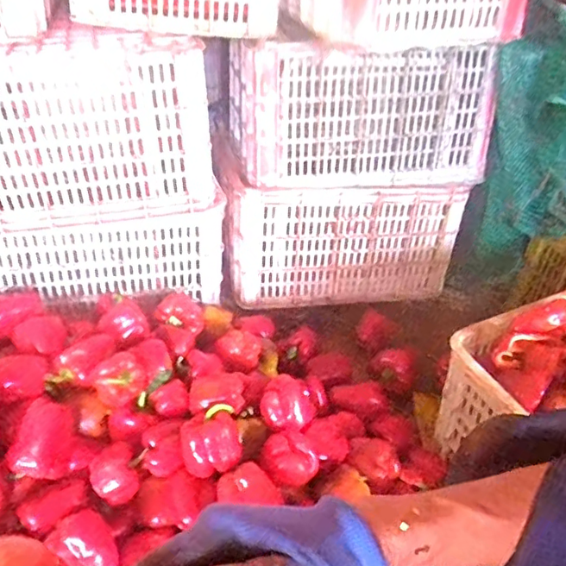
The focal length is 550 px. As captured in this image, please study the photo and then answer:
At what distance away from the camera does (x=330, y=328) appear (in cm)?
130.8

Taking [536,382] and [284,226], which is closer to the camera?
[536,382]

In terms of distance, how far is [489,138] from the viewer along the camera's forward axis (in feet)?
3.891

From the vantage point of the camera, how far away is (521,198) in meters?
1.186

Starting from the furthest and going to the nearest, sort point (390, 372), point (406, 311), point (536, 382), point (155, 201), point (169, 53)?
point (406, 311) > point (390, 372) > point (155, 201) > point (169, 53) > point (536, 382)

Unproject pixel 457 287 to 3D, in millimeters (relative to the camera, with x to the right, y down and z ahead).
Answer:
(465, 13, 1464)

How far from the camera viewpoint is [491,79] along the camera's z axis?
1.102 meters

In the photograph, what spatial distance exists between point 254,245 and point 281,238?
6.2 cm

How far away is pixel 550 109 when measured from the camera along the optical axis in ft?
3.423

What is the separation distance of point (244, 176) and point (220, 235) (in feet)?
0.471

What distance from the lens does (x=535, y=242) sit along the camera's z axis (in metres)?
1.234

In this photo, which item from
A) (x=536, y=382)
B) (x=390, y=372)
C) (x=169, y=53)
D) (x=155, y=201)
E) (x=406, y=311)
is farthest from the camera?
(x=406, y=311)

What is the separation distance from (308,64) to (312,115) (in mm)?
102

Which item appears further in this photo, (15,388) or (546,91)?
(546,91)

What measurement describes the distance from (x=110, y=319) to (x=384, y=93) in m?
0.684

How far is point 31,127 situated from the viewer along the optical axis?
2.890 ft

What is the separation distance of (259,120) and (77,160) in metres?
0.347

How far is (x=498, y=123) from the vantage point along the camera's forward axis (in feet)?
3.799

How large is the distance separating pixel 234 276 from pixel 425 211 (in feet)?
1.485

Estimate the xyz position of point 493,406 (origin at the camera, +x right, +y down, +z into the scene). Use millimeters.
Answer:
(297, 174, 772)

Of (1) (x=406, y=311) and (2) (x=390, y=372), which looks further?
(1) (x=406, y=311)

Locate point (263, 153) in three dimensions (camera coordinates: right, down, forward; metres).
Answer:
(-0.039, -0.258, 1.092)

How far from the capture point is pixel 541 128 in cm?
109.0
